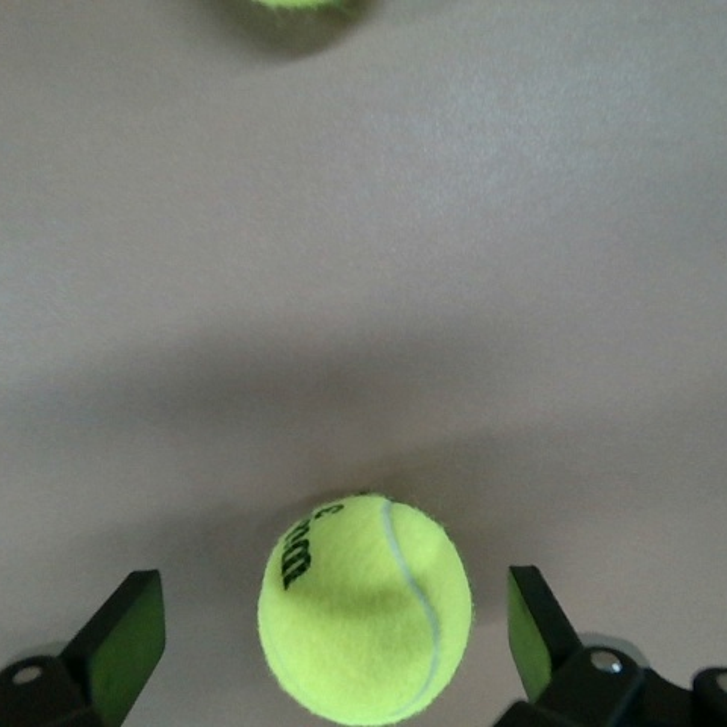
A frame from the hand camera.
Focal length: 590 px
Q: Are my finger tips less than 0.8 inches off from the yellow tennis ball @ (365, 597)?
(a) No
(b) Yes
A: b
